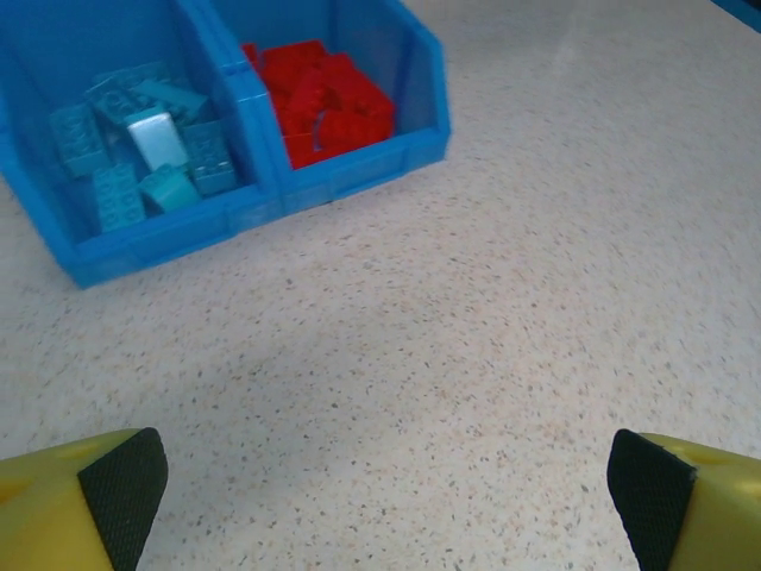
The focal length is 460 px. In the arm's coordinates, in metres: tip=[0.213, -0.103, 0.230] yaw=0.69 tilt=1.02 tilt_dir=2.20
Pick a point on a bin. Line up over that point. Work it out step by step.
Bin: pixel (345, 179)
Where the gripper would land: (351, 527)
Gap right in the picture ~ -0.017 m
Gap up in the picture ~ 0.241 m
Picture right, in the arm's axes = (cos(yaw), sin(yaw)) = (cos(0.69), sin(0.69)) = (0.771, 0.637)
Picture up, in the arm's axes = (-sin(yaw), cos(yaw)) = (-0.637, 0.771)
Move = gap right * picture right + gap up * picture up = -0.017 * (0.771, 0.637) + 0.241 * (-0.637, 0.771) = (-0.167, 0.175) m
New position = tip + move = (0.213, -0.103) + (-0.167, 0.175) = (0.046, 0.072) m
Length of the move = sqrt((-0.167)**2 + 0.175**2) = 0.242 m
Lined up before the move (within 0.02 m)? 0.242 >= 0.02, so no
